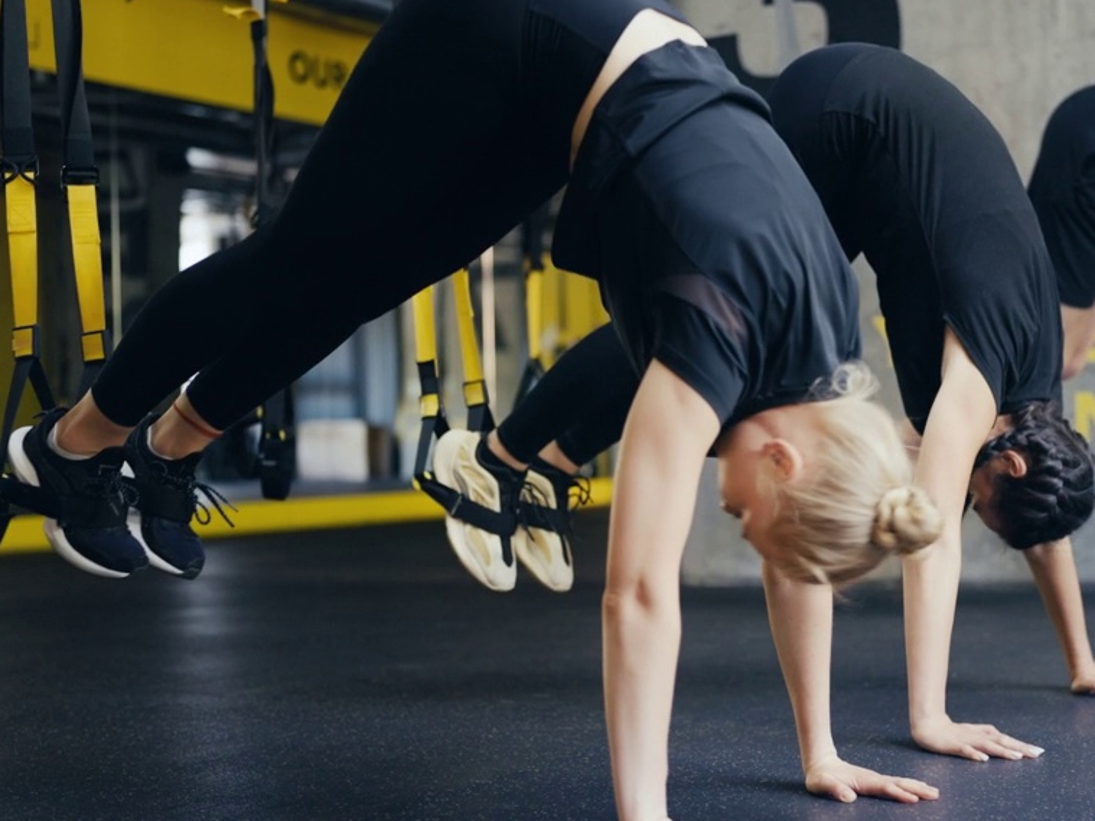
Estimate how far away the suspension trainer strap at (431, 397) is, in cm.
281.1
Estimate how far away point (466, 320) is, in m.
2.848
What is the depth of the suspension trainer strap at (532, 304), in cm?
337.3
